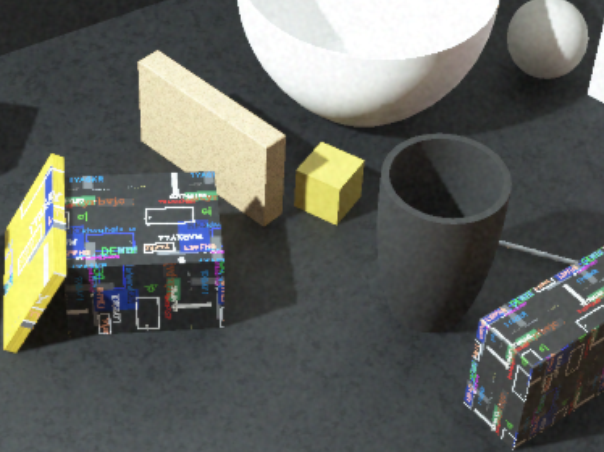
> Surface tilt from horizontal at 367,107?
66 deg
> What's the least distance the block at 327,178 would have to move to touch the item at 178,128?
0.011 metres
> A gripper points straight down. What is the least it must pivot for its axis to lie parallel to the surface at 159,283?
0 deg
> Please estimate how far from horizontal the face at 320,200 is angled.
90 deg
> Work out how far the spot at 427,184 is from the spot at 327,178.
0.082 metres
